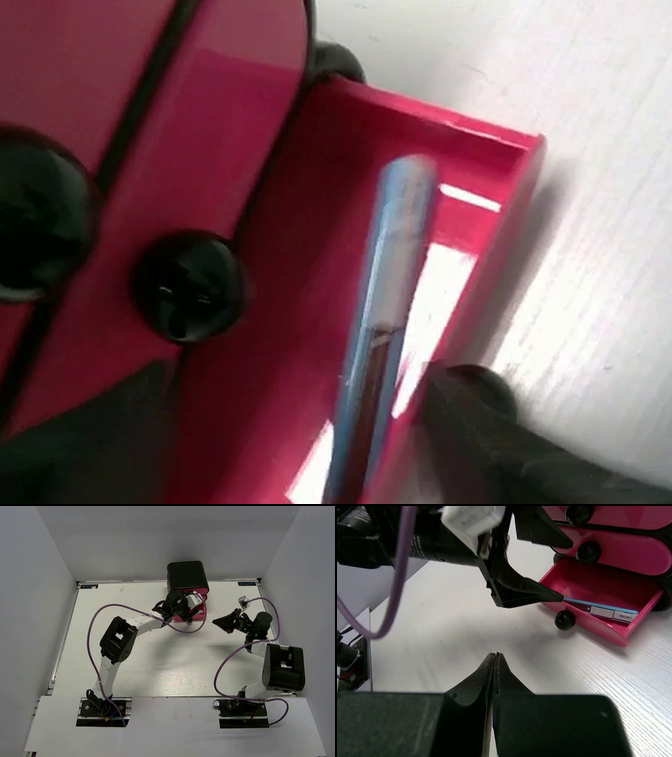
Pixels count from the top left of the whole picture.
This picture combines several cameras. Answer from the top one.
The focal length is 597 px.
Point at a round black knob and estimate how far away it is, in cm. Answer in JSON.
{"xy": [0, 212], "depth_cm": 9.7}
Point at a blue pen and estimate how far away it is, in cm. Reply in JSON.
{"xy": [381, 317], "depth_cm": 21.4}
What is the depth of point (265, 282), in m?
0.239
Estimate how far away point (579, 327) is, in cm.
20.4
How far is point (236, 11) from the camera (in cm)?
14.9
